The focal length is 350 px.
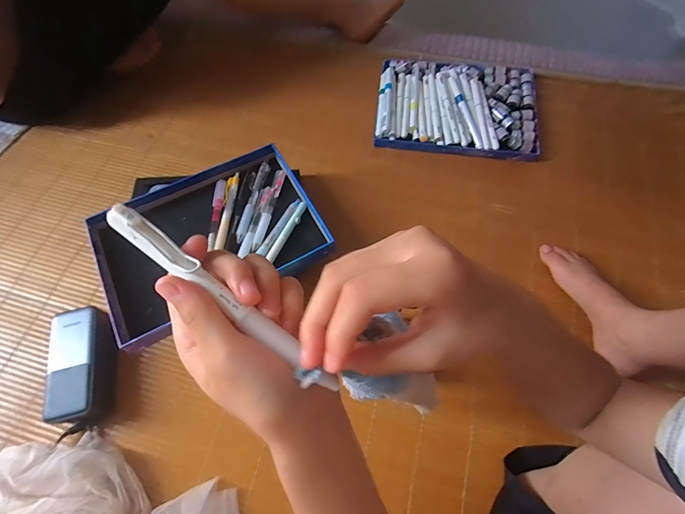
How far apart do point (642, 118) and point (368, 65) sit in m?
0.470

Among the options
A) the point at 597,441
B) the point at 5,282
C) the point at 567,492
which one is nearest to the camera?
the point at 597,441

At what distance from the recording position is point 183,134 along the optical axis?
0.608 meters

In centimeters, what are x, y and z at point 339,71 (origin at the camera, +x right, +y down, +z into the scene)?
(-0.5, -36.3, 67.7)

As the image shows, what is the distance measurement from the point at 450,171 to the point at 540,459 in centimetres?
41.4

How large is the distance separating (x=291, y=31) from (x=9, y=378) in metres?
0.738

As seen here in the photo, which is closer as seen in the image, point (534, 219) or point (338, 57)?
point (534, 219)

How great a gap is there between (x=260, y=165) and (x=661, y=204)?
1.971 ft

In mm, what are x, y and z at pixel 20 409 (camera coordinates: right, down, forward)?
(-396, 187, 425)

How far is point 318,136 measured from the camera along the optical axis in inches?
23.90

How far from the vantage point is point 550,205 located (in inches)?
21.08

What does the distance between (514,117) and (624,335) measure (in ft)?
1.241

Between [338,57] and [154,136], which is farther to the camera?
[338,57]

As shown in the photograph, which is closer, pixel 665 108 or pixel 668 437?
pixel 668 437

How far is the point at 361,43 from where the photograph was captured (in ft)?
2.369

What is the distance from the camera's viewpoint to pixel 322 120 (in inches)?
24.52

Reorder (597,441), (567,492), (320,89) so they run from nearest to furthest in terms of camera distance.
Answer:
(597,441) < (567,492) < (320,89)

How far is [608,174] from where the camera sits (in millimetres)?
534

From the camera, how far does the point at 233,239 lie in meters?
0.448

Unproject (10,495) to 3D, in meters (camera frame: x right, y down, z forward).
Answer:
(-0.334, 0.241, 0.348)

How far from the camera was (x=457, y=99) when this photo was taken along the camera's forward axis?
0.592m

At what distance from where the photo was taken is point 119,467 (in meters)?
0.380
